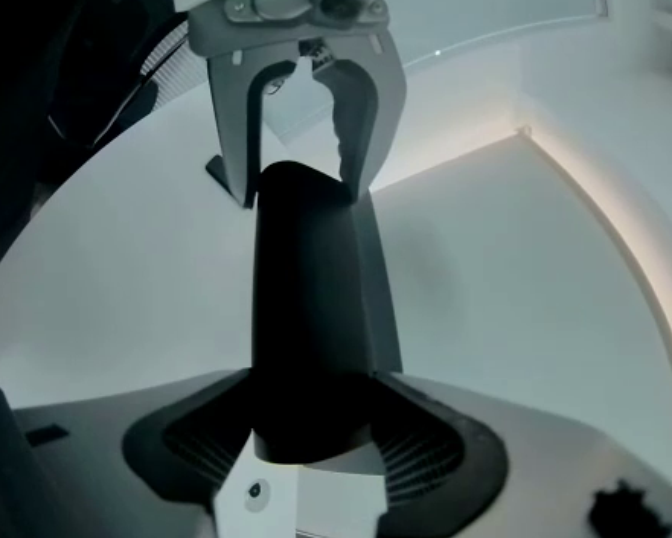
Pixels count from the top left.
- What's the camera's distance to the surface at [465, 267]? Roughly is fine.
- 0.69 metres
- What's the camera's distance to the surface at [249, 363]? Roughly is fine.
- 0.45 metres
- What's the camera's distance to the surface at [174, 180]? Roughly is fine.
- 0.39 metres
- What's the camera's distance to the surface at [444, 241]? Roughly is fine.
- 0.77 metres
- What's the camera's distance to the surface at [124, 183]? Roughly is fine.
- 0.29 metres
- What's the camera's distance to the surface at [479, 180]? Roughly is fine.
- 0.80 metres
